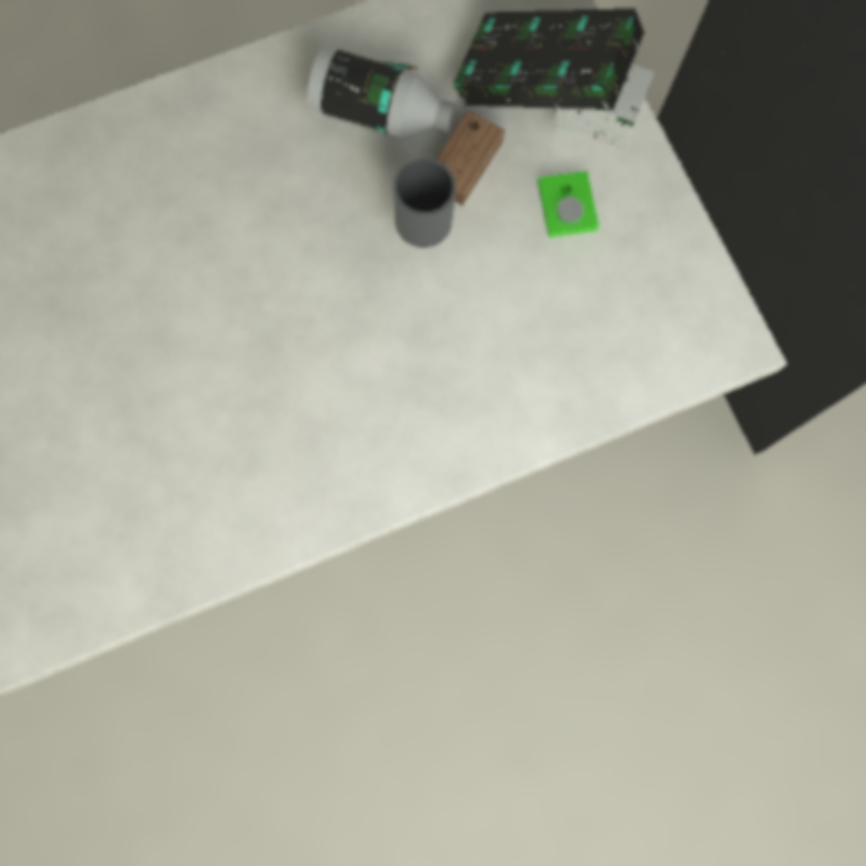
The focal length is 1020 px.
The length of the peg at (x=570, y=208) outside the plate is 9 millimetres.
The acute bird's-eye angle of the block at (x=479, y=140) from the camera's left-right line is 60°.
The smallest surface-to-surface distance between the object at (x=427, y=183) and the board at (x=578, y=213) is 97 millimetres.
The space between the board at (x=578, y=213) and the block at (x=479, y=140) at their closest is 55 millimetres.
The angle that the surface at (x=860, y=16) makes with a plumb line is 0°.
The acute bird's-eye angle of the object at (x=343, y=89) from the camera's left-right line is 18°.
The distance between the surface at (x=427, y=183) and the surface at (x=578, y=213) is 162 millimetres.
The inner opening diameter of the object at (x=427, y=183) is 56 millimetres.
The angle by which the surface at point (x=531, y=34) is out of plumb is 61°.
